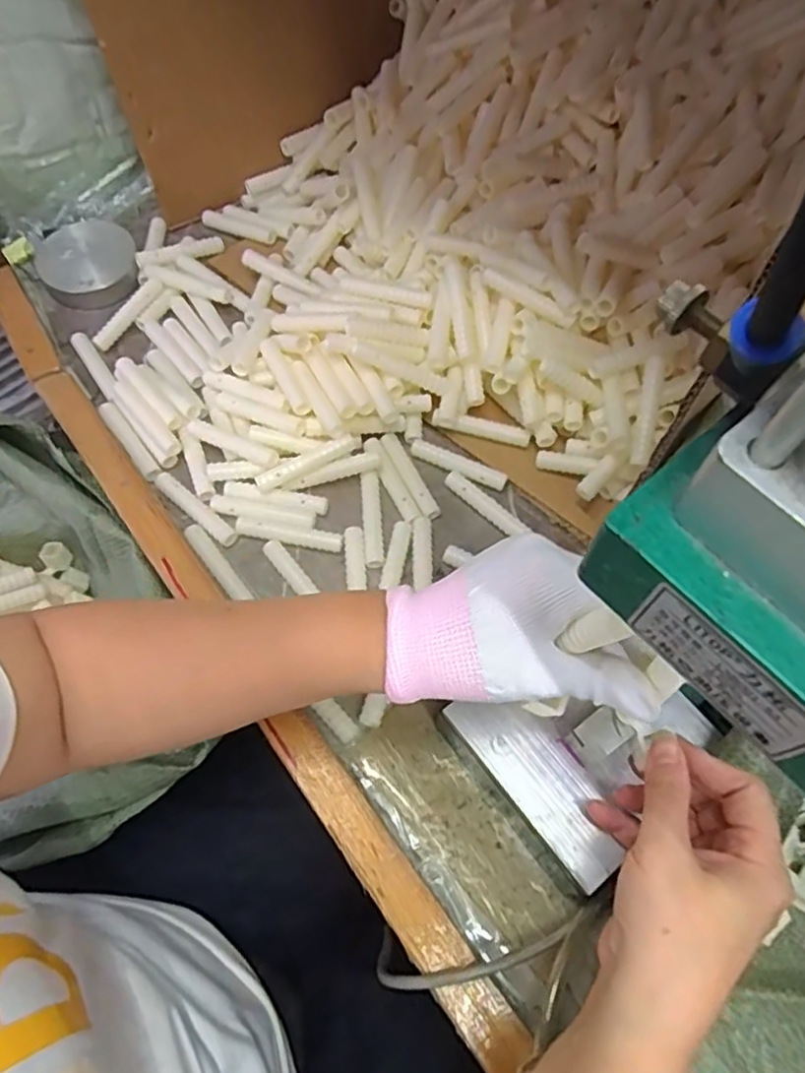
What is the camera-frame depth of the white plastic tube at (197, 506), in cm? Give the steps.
Opposite edges: (157, 475), (234, 542)
Actual span across the view ≈ 7.7 cm
Span in the image = √((234 − 157)² + (542 − 475)²) = 102 px
Focal length ≈ 650 px
Distance from the camera = focal length × actual span / span in the image = 650 × 7.7 / 102 = 49.1 cm
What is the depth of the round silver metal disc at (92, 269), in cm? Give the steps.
Opposite edges: (33, 265), (137, 265)
Actual span across the view ≈ 9.4 cm
Span in the image = 137 − 33 = 104 px
Distance from the camera = focal length × actual span / span in the image = 650 × 9.4 / 104 = 58.8 cm
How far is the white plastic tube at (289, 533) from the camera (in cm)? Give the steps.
Opposite edges: (235, 525), (341, 544)
Actual span across the view ≈ 8.0 cm
Span in the image = √((341 − 235)² + (544 − 525)²) = 108 px
Distance from the camera = focal length × actual span / span in the image = 650 × 8.0 / 108 = 48.1 cm
